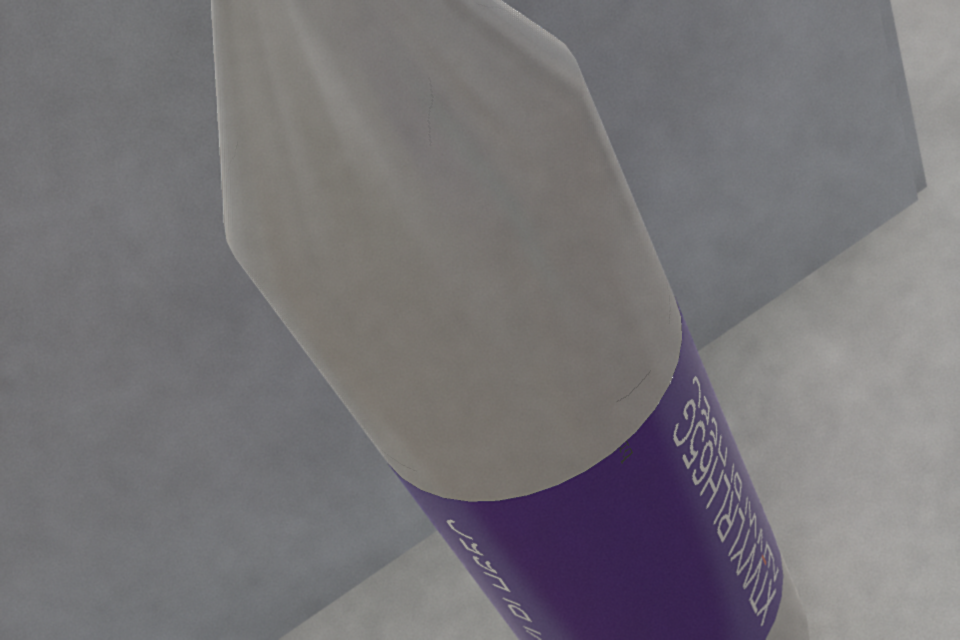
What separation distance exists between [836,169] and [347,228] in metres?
0.307

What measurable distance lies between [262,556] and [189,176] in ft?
0.543

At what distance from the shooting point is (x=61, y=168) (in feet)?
1.164

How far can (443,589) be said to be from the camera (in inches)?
18.80

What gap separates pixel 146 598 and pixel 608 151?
11.01 inches

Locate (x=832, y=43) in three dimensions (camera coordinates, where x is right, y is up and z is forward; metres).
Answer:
(0.133, 0.104, 0.453)

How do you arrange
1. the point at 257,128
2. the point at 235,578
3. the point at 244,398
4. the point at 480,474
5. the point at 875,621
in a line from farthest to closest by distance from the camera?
the point at 235,578 → the point at 244,398 → the point at 875,621 → the point at 480,474 → the point at 257,128

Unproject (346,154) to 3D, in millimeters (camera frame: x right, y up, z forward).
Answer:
(-26, 32, 232)

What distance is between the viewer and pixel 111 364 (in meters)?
0.395

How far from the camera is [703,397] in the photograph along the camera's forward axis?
315mm

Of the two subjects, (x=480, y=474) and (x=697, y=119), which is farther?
(x=697, y=119)

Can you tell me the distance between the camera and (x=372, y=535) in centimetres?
48.5

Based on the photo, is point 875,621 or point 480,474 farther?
point 875,621

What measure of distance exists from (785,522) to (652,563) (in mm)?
138

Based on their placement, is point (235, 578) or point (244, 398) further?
point (235, 578)

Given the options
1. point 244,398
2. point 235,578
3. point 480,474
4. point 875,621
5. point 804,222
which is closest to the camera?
point 480,474

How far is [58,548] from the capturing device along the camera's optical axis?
1.392ft

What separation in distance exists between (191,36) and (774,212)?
0.248 metres

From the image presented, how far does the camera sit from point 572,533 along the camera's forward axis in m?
0.300

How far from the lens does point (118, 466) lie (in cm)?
41.7

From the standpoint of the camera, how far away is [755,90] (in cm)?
45.0

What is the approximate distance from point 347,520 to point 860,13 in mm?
277

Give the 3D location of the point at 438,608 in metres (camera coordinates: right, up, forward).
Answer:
(-0.016, -0.113, 0.472)
